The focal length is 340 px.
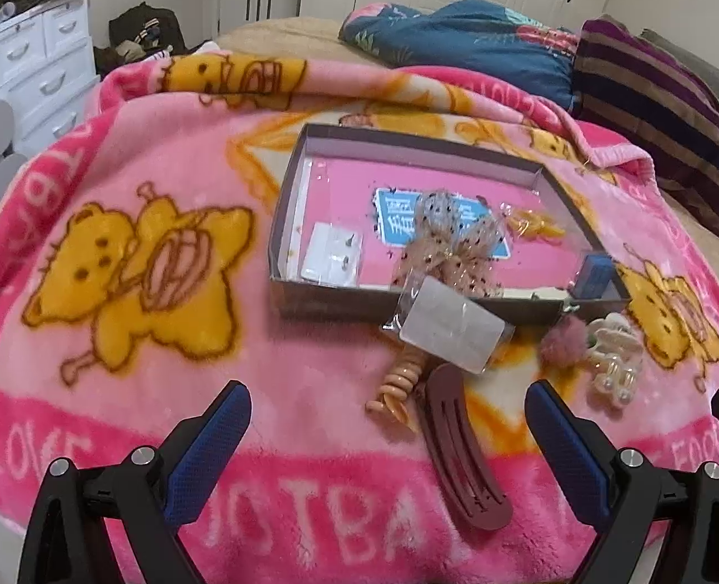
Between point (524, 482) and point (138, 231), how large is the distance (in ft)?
1.20

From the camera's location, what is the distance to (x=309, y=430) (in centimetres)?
18.3

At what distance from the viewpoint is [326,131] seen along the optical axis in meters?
0.35

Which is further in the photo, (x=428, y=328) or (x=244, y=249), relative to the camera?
(x=244, y=249)

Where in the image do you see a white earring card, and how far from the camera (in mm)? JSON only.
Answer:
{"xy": [333, 258], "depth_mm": 251}

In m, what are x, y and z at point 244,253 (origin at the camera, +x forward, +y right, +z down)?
(0.265, -0.093, -0.031)

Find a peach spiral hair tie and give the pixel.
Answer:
[398,388]

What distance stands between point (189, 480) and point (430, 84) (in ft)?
1.83

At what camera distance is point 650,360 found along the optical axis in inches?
9.53

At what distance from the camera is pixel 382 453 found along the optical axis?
0.591 ft

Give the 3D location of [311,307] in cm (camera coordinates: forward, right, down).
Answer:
(21.8, -3.0, 1.0)

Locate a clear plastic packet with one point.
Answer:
(450,330)

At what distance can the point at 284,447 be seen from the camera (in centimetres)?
17.5

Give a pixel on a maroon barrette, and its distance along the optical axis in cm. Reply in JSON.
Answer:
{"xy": [462, 455], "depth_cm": 18.2}

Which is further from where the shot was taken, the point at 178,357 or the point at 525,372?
the point at 525,372

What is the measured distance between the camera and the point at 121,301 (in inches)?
8.48

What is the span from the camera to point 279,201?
0.807ft

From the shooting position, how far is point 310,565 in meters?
0.14

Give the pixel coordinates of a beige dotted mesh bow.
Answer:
(450, 248)

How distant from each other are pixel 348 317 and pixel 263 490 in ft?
0.41

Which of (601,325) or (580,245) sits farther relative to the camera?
(580,245)

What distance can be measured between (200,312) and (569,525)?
298mm

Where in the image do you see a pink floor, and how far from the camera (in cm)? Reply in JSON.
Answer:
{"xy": [326, 364], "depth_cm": 21.3}
